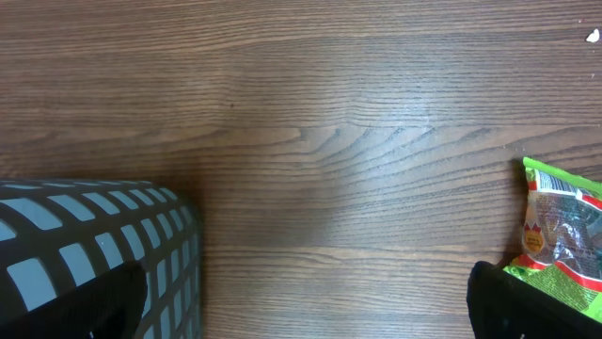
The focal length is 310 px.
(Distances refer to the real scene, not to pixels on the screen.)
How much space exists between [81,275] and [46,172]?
0.28m

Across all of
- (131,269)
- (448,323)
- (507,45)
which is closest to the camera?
(131,269)

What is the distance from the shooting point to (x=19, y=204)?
0.14 m

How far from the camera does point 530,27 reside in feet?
0.94

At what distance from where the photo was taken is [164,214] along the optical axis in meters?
0.23

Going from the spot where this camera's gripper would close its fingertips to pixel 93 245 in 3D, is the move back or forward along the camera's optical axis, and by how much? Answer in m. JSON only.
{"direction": "forward", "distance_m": 0.055}

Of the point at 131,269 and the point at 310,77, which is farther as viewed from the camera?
the point at 310,77

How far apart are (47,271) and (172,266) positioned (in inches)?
4.18

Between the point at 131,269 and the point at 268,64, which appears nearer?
the point at 131,269

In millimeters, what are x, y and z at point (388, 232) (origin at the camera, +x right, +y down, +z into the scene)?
(89, 63, 314)

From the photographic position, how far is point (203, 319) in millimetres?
336

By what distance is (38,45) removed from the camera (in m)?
0.33

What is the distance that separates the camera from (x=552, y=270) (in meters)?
0.28

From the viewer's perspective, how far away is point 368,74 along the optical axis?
30.3cm

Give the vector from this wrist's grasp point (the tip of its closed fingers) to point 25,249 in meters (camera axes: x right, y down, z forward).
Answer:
(-0.108, -0.003, 0.023)

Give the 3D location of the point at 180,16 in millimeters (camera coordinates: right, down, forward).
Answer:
(-126, -159, 312)

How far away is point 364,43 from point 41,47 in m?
0.34

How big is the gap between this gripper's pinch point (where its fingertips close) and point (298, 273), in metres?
0.24

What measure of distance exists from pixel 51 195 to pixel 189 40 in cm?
21.4

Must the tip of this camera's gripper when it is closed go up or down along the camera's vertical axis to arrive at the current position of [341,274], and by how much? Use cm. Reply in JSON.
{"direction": "down", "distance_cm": 7.6}

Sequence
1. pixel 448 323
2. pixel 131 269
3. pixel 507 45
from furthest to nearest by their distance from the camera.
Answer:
pixel 448 323 > pixel 507 45 > pixel 131 269

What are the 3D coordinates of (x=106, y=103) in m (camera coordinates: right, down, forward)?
(-0.211, -0.073, 0.326)

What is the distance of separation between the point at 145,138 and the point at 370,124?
9.34 inches

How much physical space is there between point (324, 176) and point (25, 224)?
234 millimetres

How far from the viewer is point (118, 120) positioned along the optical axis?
326 mm

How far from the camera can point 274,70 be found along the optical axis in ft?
1.01
